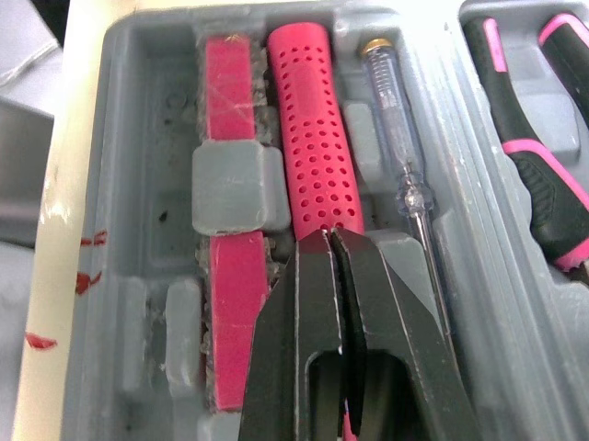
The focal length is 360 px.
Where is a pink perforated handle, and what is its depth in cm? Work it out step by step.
Position in the image: (319, 169)
Endpoints: (283, 134), (342, 126)
Span in pixels = sqrt((342 - 283)^2 + (134 - 126)^2) = 60 px
Physical span: about 1.9 cm
Depth = focal length * physical span / span in pixels = 360 * 1.9 / 60 = 11.4 cm
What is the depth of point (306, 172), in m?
0.112
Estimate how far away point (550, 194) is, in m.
0.106
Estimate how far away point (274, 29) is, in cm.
13.2
